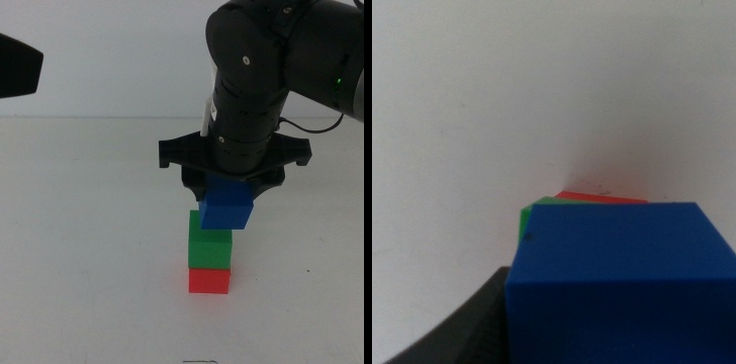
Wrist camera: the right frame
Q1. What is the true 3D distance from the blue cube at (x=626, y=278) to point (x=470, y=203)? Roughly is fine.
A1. About 17cm

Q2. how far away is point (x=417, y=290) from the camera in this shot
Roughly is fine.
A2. About 26cm

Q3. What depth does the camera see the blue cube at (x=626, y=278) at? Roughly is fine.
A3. About 10cm

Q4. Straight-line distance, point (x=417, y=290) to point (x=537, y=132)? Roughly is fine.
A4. About 11cm

